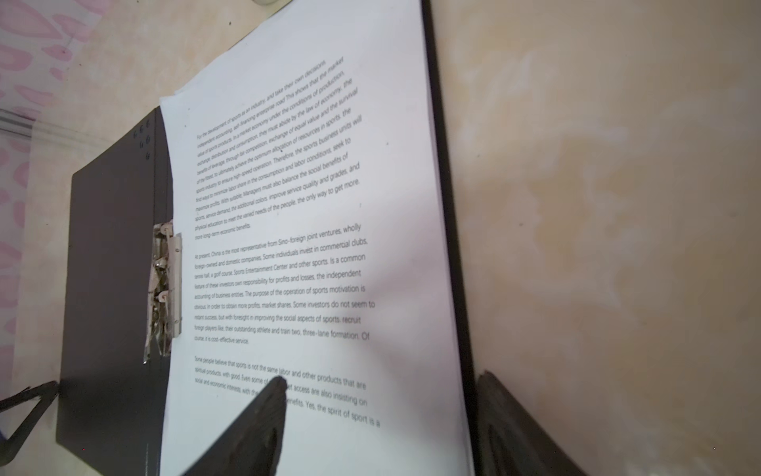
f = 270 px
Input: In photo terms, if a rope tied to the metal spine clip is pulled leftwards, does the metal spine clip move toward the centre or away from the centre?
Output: Away from the centre
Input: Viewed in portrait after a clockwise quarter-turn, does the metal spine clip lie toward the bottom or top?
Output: Top
